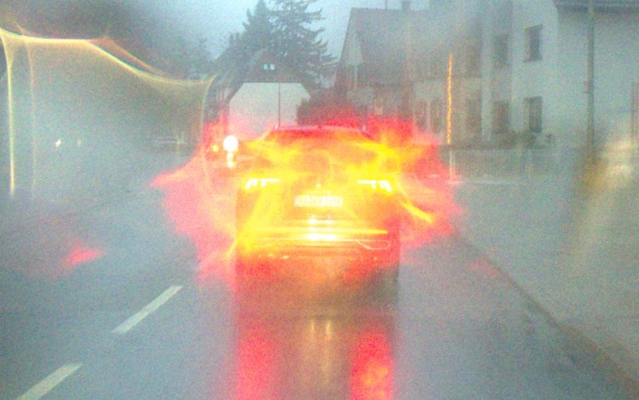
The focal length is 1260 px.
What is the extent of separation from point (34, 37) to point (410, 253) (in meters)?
13.1

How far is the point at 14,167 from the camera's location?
55.5 meters

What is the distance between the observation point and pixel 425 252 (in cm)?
1276

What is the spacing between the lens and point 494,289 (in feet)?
43.2

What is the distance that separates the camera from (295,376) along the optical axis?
12.8 m

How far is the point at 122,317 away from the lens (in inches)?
411

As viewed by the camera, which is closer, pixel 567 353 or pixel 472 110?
pixel 567 353

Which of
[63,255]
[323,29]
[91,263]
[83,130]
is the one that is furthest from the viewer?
[83,130]

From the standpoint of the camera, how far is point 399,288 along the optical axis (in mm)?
12866

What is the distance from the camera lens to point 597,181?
21768mm

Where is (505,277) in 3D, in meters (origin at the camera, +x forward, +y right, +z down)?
(14.17, 2.10, 0.83)

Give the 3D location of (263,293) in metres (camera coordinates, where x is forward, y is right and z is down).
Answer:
(12.70, -0.56, 0.90)

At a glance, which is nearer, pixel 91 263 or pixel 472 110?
pixel 91 263

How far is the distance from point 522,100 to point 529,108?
45cm

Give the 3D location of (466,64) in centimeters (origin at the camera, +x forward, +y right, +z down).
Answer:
(6541, 768, -675)

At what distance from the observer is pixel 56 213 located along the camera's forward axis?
24.5m

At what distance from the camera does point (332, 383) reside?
12860mm

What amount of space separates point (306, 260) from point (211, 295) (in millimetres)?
1035

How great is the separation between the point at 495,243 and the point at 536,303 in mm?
6166

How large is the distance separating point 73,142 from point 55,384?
191 ft

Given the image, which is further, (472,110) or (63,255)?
(472,110)

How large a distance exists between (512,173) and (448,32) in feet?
74.3

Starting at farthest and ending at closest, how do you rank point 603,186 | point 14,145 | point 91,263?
point 14,145 → point 603,186 → point 91,263
